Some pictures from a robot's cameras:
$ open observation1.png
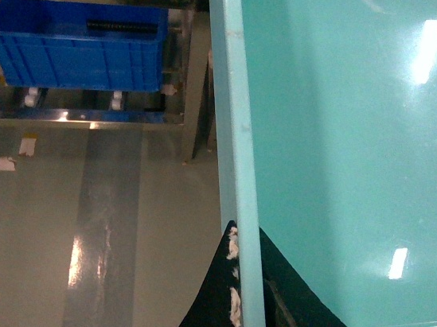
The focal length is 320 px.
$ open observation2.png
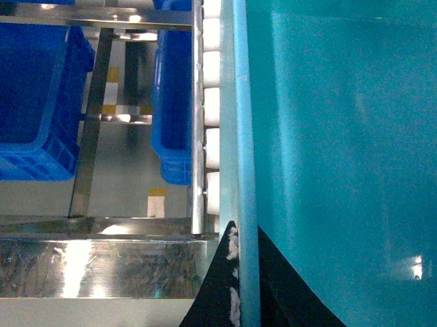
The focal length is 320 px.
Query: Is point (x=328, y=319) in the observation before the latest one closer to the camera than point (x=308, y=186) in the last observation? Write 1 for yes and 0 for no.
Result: 1
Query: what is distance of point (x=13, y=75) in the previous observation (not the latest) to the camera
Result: 79.0 cm
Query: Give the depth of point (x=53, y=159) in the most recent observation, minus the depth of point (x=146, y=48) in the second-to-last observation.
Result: -23.2 cm
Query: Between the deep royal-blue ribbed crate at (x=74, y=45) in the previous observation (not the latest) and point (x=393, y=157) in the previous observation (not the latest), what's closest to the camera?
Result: point (x=393, y=157) in the previous observation (not the latest)
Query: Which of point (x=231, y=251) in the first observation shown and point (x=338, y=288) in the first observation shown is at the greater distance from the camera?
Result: point (x=338, y=288) in the first observation shown
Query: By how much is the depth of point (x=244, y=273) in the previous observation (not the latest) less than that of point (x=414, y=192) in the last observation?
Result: 11.9 cm
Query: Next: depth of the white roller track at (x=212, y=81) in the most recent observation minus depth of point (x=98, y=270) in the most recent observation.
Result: 5.6 cm
